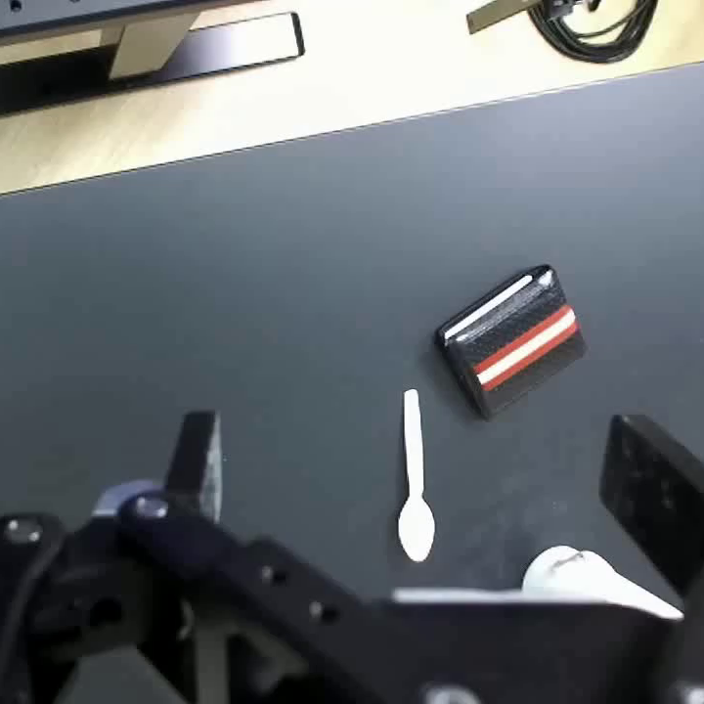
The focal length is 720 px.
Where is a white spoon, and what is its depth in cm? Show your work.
Location: (415, 514)
Opposite edges: (416, 391), (416, 561)
Size in pixels = 561 - 391 = 170 px
Actual size: about 15.1 cm
Depth = focal length * actual size / size in pixels = 720 * 15.1 / 170 = 64.0 cm
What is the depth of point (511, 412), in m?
0.621
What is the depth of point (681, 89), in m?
0.604
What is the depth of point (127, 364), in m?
0.527
